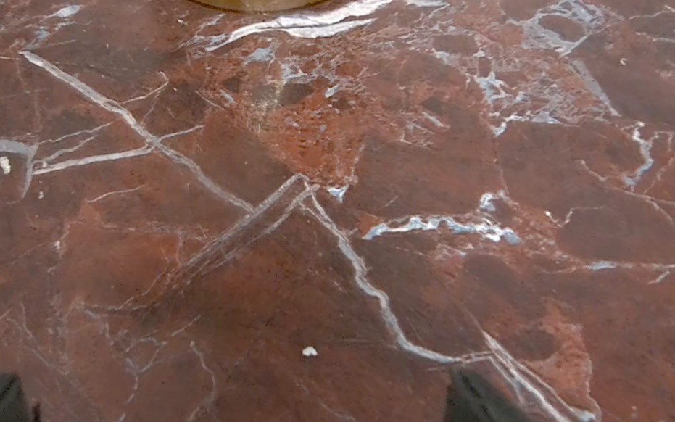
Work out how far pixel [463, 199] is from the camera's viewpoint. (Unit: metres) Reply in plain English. In camera coordinates, pixel [463, 199] has a depth of 0.204m.
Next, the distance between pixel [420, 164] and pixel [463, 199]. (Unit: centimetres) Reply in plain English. From pixel [420, 164] to pixel [463, 199] it is 2.0cm.
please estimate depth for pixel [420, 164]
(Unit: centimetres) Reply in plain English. From the lens, pixel [420, 164] is about 20.9cm away.
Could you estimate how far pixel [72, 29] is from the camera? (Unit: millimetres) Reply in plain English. From the lens, pixel [72, 29] is about 217mm away.
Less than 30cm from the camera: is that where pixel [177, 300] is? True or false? True
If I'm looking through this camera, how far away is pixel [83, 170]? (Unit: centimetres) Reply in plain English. The depth of pixel [83, 170] is 18.5cm.
